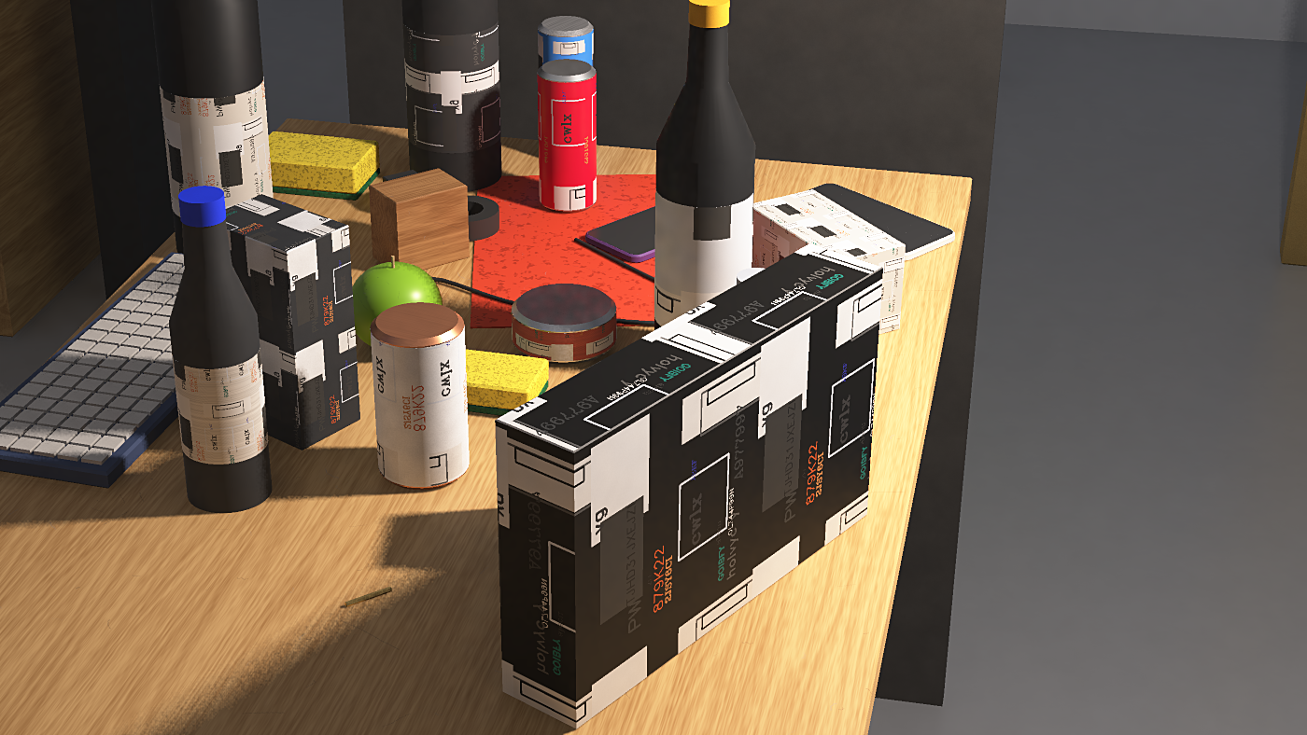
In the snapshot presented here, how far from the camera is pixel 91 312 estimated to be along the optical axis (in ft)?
11.633

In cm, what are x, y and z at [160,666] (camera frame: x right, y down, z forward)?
(-31.0, 18.8, 134.4)

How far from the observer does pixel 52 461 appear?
60.64 inches

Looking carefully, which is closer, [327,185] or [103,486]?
[103,486]

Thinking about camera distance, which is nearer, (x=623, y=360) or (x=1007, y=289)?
(x=623, y=360)

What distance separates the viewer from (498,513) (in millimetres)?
1262

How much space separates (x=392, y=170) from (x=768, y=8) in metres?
0.457

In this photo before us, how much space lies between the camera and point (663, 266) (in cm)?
165.8

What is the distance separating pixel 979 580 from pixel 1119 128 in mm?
1737

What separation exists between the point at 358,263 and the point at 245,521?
0.429 meters

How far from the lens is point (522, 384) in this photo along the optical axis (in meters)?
1.627

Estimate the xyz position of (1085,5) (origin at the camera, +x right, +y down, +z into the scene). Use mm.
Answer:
(981, -824, 4854)

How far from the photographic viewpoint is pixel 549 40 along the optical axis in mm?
2027

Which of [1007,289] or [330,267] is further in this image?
[1007,289]

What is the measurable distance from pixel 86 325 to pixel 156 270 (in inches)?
3.39

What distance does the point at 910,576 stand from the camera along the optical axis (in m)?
2.536

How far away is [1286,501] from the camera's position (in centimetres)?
304.7
